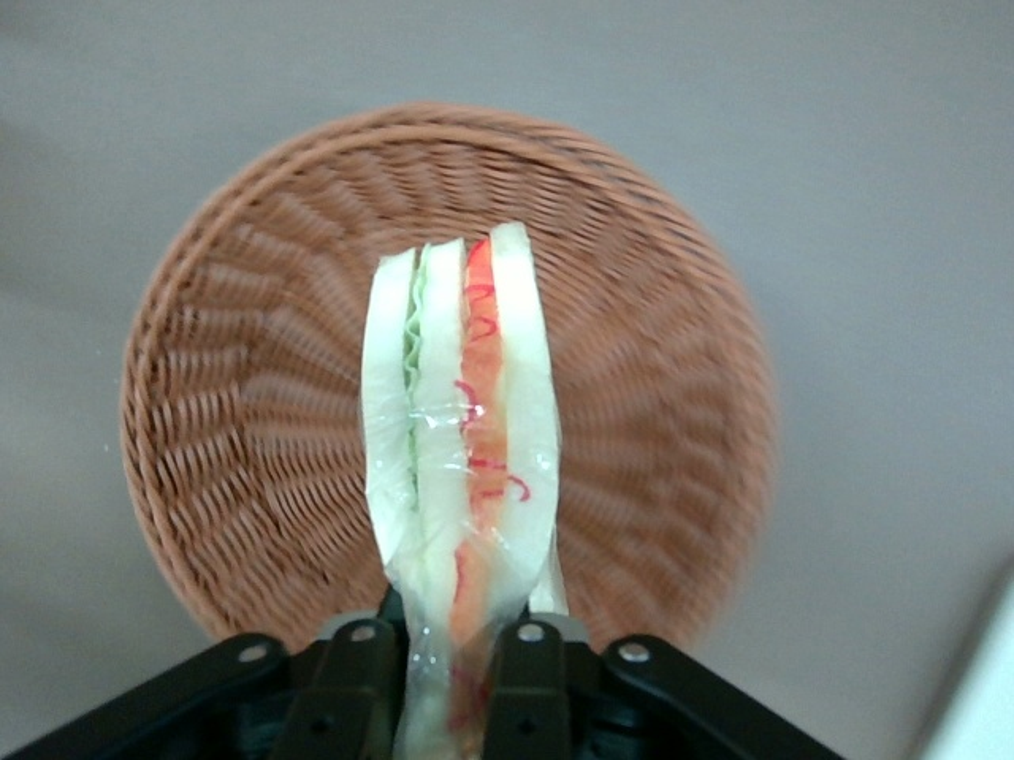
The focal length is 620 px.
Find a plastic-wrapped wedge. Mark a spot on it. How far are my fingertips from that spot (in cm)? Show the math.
Where the fingertips would meet: at (465, 585), depth ≈ 16.3 cm
Plastic-wrapped wedge: at (463, 477), depth ≈ 13.5 cm
Forward = object depth − fingertip depth = 13.5 − 16.3 = -2.8 cm
Right of the fingertips ≈ 0.2 cm
Down from the fingertips ≈ -3.3 cm
Distance = √(forward² + right² + down²) = √((-2.8)² + 0.2² + (-3.3)²) = 4.3 cm
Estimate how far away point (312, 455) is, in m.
0.32
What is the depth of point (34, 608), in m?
0.35
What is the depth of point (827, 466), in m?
0.32
